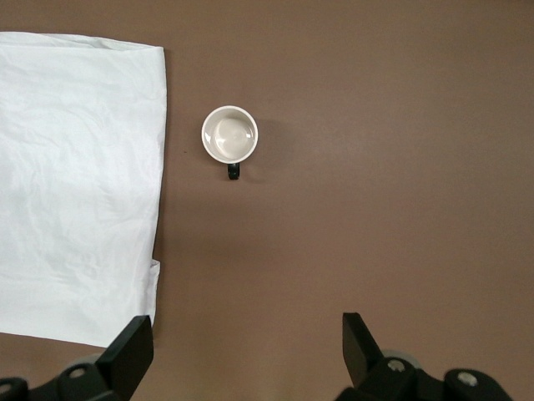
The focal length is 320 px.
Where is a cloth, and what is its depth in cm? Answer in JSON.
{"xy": [84, 99], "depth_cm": 61.4}
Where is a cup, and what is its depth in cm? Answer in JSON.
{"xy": [229, 129], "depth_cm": 61.4}
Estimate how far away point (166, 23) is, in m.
0.601
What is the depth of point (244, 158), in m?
0.565
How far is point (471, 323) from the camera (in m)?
0.643
